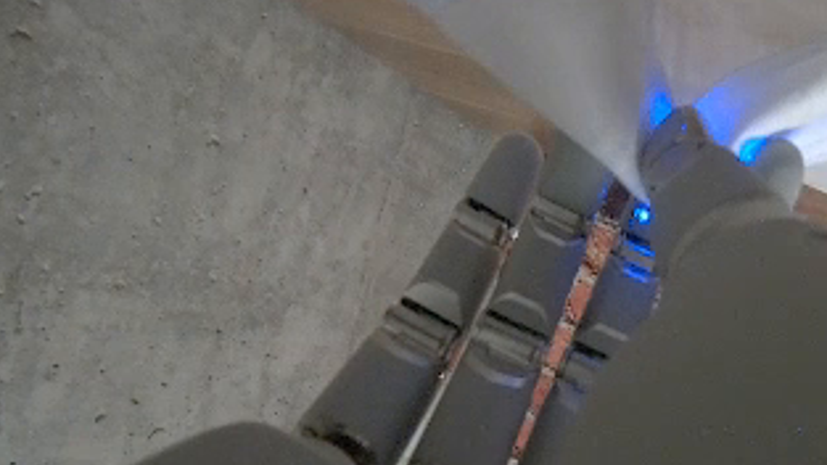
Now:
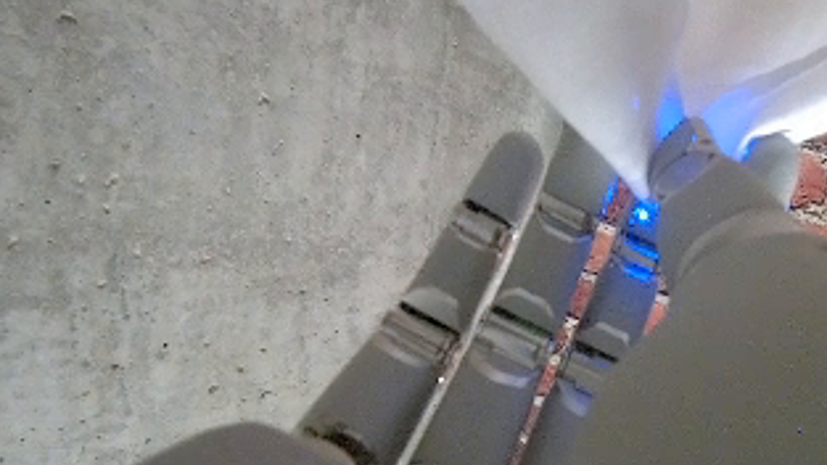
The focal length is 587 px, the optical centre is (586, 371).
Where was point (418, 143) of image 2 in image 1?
[366, 207]
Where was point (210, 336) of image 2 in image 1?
[108, 363]
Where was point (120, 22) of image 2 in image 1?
[77, 47]
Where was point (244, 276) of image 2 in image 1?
[159, 306]
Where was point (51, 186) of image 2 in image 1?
out of view
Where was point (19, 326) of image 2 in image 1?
out of view
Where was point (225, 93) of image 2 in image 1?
[174, 130]
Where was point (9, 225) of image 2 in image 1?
out of view
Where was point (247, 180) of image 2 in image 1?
[180, 214]
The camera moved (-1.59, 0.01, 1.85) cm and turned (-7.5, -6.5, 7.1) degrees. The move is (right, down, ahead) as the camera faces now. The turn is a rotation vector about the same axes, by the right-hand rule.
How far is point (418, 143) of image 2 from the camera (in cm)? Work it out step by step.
In image 1: (366, 207)
Lens distortion: small, but non-square pixels can throw off triangulation
Depth ≈ 69.4 cm
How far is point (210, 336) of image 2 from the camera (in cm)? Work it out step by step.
In image 1: (108, 363)
Lens distortion: small
Without the rotation = (108, 363) rotated by (7.5, 6.5, -7.1) degrees = (206, 341)
Disparity in y = 341 − 336 = 5 px, too small to triangulate
Depth ≈ 53.9 cm
